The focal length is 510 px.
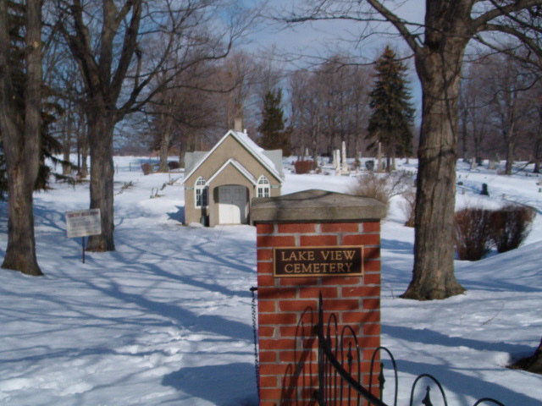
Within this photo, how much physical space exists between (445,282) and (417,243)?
0.75 meters

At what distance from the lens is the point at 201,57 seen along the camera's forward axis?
17797 mm

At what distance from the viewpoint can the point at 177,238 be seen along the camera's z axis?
21359 millimetres

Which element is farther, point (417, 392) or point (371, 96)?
point (371, 96)

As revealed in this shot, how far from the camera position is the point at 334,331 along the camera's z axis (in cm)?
355

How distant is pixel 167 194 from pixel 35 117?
23.2m

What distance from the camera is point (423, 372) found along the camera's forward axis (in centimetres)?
450

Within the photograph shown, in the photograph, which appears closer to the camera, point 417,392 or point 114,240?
point 417,392

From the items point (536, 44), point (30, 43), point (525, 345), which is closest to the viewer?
point (525, 345)

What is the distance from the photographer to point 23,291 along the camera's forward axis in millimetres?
10391

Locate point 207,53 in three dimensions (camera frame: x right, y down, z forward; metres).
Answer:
(-2.22, -5.19, 17.80)

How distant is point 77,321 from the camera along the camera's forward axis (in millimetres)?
7855

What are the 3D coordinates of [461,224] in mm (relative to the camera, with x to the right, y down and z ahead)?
(6292, 712, 16891)

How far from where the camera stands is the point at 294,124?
72.0 metres

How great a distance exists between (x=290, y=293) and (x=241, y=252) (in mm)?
14689

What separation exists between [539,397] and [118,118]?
1629 cm

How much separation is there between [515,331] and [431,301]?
6.97 feet

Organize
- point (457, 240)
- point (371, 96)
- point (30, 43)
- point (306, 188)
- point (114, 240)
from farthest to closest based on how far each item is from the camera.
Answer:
1. point (371, 96)
2. point (306, 188)
3. point (114, 240)
4. point (457, 240)
5. point (30, 43)

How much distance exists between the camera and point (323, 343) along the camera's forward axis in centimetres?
300

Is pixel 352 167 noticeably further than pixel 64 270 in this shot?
Yes

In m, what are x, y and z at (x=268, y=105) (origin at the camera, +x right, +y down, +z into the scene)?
(-0.26, -12.04, 63.09)

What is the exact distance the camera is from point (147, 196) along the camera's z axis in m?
35.1

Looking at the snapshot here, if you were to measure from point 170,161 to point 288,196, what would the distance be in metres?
60.4
